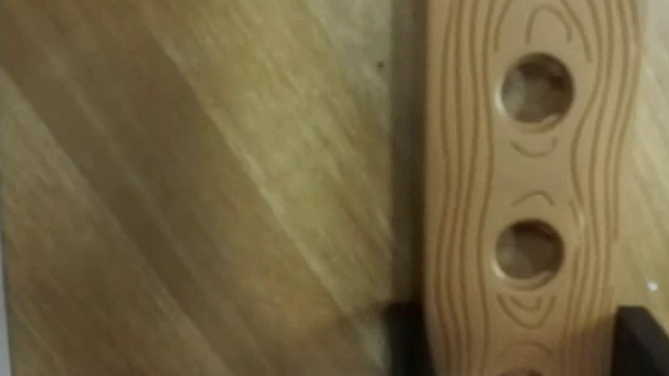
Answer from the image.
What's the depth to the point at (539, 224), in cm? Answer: around 14.8 centimeters
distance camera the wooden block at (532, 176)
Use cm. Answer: around 14.4 centimeters
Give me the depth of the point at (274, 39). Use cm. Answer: around 15.0 centimeters
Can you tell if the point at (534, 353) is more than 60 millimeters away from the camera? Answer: yes
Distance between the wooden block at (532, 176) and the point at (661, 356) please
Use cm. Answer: around 3.9 centimeters
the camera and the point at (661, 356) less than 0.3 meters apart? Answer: yes
